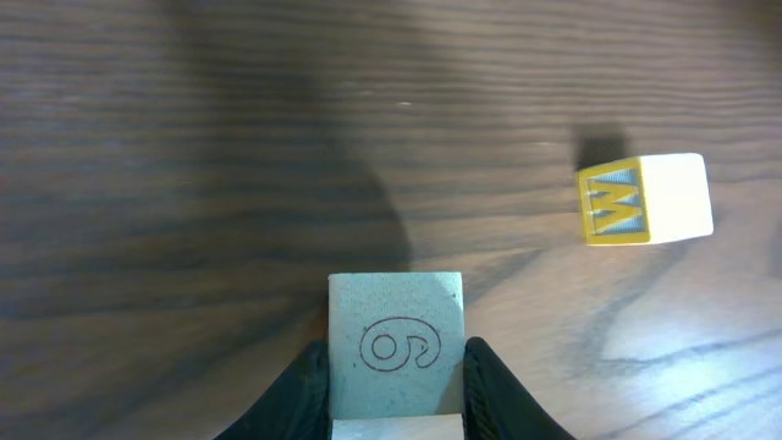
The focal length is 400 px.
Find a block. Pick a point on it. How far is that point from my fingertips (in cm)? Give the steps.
Where the fingertips would meet: at (390, 361), depth ≈ 9.5 cm
Block: at (395, 311), depth ≈ 8.6 cm
Forward = object depth − fingertip depth = 8.6 − 9.5 = -0.9 cm
Right of the fingertips ≈ 0.1 cm
Down from the fingertips ≈ -1.4 cm
Straight-line distance = √(forward² + right² + down²) = √((-0.9)² + 0.1² + (-1.4)²) = 1.7 cm
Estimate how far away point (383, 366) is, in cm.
8.4
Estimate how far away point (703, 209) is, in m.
0.139
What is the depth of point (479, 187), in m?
0.141
